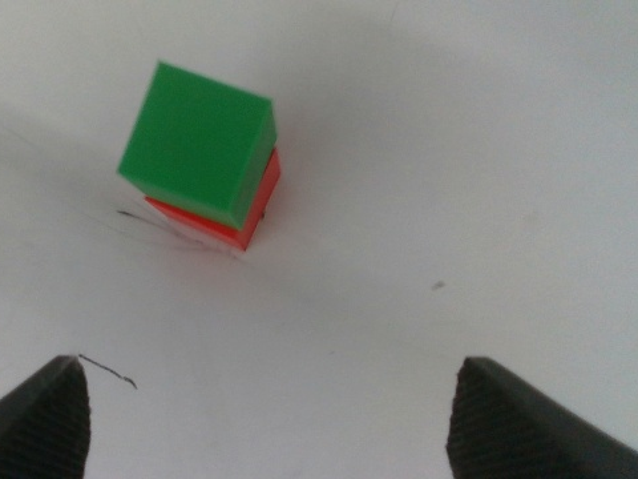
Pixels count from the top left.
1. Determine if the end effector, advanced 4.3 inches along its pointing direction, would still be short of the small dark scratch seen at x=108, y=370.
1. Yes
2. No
1.
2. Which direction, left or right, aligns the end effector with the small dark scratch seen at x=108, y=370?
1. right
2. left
2.
